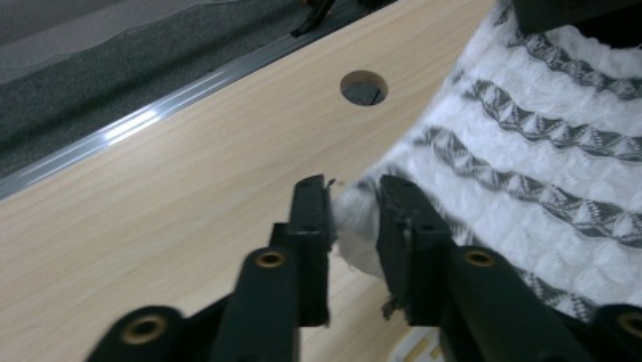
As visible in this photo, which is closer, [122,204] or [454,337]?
[454,337]

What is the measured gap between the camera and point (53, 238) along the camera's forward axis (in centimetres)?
27.0

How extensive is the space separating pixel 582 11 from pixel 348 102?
0.749 ft

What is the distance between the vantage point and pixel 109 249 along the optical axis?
267 millimetres

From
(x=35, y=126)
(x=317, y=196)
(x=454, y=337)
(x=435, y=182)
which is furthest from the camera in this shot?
(x=35, y=126)

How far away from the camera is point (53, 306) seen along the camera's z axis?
246 millimetres

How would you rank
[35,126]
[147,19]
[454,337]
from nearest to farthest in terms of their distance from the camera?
[454,337], [35,126], [147,19]

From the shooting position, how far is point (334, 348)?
23.8cm

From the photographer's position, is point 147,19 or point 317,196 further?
point 147,19

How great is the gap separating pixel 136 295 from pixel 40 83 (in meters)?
1.242

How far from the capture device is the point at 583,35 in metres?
0.137

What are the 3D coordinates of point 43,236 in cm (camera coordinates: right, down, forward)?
(-21.5, 4.3, 27.0)

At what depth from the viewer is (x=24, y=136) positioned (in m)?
1.034

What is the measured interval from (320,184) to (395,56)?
0.311 meters

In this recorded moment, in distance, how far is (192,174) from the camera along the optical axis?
30.0 centimetres

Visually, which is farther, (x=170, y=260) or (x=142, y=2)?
(x=142, y=2)

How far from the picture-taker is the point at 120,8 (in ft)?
4.348

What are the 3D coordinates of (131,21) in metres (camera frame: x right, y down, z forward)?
(-0.707, -0.597, 1.292)

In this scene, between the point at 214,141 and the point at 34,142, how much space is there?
1034mm

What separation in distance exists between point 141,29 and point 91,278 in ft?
4.256

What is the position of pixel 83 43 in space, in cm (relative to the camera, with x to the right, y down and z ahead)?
(-84.0, -48.7, 122.8)

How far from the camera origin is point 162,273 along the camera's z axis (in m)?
0.259

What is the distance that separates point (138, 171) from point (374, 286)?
0.220 meters
